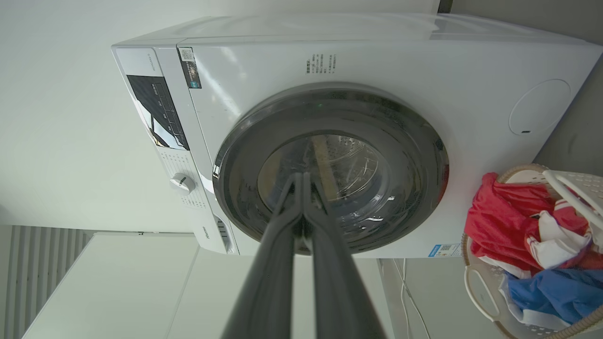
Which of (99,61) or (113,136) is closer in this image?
(99,61)

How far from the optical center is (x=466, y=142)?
0.456 meters

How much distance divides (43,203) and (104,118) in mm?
1004

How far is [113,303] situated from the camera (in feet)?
3.902

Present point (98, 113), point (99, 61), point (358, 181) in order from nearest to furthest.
point (358, 181) < point (99, 61) < point (98, 113)

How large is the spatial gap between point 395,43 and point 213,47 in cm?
28.0

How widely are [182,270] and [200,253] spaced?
14.3 cm

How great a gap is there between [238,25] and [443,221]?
70.6 centimetres

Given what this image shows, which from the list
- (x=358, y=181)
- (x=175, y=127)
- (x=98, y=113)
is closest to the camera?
(x=175, y=127)

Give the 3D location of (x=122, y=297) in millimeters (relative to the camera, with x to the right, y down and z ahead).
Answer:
(-959, 714, 1218)

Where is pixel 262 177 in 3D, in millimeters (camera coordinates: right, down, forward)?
(-83, 24, 517)

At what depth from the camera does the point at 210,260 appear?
141.4 cm

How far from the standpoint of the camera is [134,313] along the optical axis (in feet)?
3.760

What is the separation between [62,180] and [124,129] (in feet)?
2.198

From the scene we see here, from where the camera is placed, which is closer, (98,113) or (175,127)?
(175,127)

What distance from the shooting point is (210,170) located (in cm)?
52.0

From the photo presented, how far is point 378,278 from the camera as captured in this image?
4.467ft

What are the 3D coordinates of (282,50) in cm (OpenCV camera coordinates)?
(-2.7, -18.1, 36.1)

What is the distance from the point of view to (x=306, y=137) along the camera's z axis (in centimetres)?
43.8

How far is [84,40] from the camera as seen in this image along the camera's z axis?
88.3cm

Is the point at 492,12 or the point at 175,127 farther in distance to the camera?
the point at 492,12

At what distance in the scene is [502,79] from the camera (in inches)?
15.02

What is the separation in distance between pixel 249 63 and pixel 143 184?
4.362 ft
